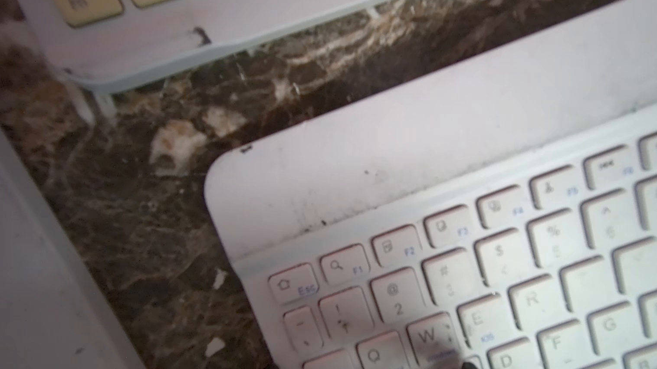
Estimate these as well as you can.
1. How far is the white keypad at (431, 332) from where the picture was taken?
[1] 42.5 cm
[2] 4.1 cm
[3] 19.5 cm
[4] 9.0 cm
4
2. For my lab report, what is the width of the white keypad at (431, 332)?
[1] 2.4 cm
[2] 1.4 cm
2
